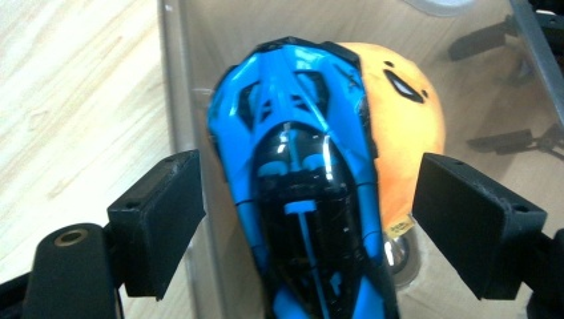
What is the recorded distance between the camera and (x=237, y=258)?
8.80 inches

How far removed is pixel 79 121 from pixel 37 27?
0.348 feet

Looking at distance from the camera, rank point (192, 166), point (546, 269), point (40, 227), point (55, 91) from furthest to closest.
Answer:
point (55, 91), point (40, 227), point (192, 166), point (546, 269)

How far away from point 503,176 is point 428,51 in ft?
0.423

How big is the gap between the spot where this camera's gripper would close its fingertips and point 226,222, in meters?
0.135

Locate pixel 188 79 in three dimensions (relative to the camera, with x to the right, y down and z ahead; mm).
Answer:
(-83, -72, 257)

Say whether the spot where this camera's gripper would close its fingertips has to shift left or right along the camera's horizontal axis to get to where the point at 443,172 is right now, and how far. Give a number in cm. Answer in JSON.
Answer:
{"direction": "right", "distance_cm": 3.9}

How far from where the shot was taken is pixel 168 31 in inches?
10.54

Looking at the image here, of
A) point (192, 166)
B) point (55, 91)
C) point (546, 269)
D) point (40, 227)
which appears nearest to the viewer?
point (546, 269)

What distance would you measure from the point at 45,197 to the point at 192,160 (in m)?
0.212

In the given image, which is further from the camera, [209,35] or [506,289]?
[209,35]

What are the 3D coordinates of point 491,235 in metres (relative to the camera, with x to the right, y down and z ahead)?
(0.051, 0.019, 0.070)

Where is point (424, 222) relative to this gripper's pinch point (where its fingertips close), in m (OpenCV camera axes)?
(0.038, 0.015, -0.015)

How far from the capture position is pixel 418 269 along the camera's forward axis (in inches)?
8.87

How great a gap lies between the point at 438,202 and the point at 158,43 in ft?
0.877

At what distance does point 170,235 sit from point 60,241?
2.5 cm

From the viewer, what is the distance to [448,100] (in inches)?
10.13

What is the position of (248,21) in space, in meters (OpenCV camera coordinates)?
(-0.031, -0.130, 0.272)

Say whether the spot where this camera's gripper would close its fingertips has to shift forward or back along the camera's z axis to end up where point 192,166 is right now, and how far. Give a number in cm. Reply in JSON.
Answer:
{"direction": "back", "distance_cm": 1.7}

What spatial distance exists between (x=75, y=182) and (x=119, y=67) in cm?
10.8

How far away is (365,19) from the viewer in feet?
0.901

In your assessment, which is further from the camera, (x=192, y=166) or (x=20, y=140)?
(x=20, y=140)

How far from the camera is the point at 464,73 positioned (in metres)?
0.263

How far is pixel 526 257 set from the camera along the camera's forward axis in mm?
68

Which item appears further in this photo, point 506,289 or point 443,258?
point 443,258

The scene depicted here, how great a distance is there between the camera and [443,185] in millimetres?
87

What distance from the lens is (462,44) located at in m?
0.266
